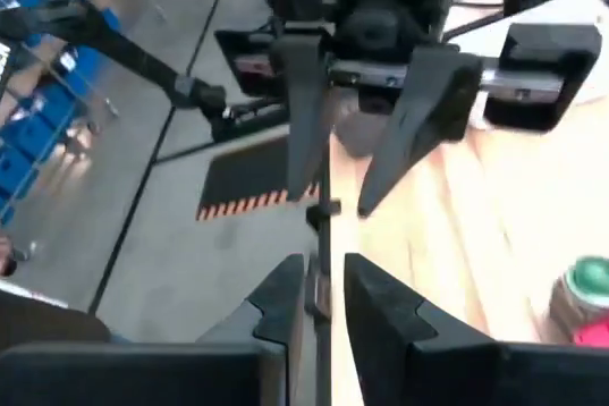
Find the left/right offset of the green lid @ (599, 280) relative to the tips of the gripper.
Right by 9.4 in

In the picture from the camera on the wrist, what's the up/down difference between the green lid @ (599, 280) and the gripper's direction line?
Down by 4.1 in

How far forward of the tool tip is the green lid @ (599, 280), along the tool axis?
6.2 in

